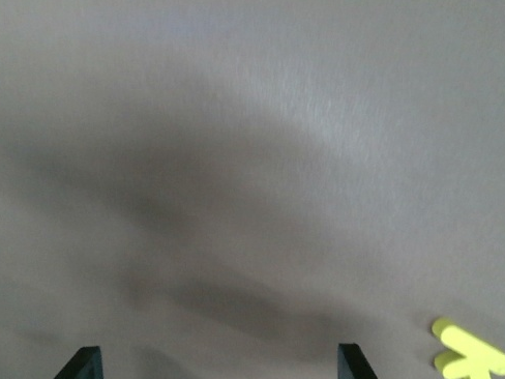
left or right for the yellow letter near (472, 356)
I'm going with right.
